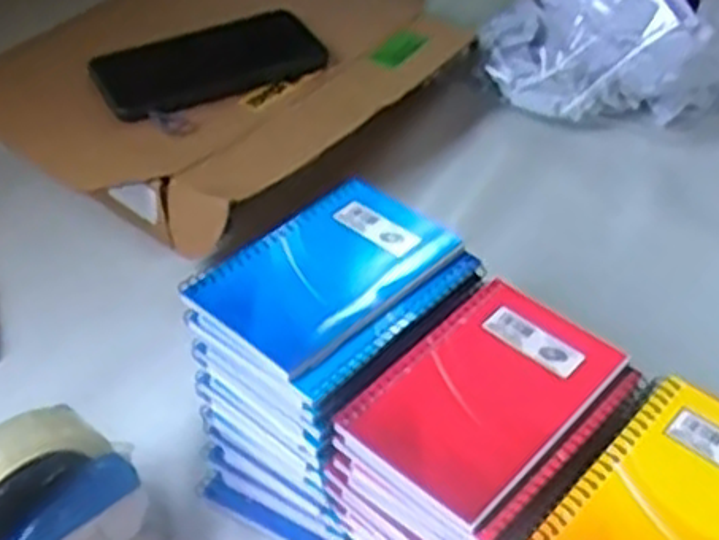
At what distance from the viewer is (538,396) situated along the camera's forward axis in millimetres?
480

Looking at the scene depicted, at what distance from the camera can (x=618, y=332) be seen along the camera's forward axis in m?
0.692

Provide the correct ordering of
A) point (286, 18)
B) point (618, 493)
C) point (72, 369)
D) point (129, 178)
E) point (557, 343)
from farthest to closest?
point (286, 18)
point (129, 178)
point (72, 369)
point (557, 343)
point (618, 493)

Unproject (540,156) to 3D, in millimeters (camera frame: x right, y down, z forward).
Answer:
(141, -88, 775)

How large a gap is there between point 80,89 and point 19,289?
15.7cm

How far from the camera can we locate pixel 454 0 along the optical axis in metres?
1.027

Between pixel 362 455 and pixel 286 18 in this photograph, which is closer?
pixel 362 455

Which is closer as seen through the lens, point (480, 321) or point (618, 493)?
point (618, 493)

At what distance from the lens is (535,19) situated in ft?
2.681

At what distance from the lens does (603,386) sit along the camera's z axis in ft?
1.590

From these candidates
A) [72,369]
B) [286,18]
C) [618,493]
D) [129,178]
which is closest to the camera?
[618,493]

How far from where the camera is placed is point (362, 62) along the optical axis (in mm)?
761

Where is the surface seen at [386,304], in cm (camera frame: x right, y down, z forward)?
(1.4, 1.7, 50.2)

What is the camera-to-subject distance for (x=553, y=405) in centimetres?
47.6

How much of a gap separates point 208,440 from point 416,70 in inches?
14.07

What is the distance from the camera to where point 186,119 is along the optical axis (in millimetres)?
710

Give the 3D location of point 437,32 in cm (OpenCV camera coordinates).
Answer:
(6.2, -19.1, 79.6)

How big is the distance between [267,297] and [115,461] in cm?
11.1

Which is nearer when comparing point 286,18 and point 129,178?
point 129,178

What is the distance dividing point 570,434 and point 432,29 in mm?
435

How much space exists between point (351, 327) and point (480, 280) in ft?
0.270

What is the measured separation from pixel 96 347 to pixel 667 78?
48.6 centimetres

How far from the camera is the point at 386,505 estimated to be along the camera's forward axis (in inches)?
18.18
